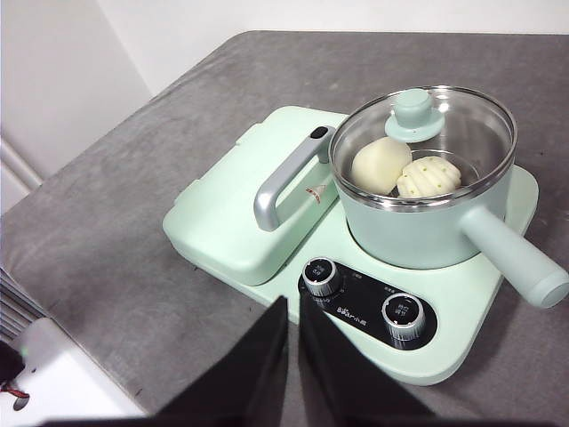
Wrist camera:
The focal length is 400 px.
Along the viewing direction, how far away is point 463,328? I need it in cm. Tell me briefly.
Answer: About 32.0 centimeters.
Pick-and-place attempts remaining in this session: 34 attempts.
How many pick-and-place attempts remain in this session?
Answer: There are 34 attempts remaining in this session.
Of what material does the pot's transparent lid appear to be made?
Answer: The transparent lid appears to be made of glass.
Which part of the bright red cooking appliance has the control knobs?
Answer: It is mint green; the front panel.
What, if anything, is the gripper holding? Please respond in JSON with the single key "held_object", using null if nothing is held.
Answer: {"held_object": null}
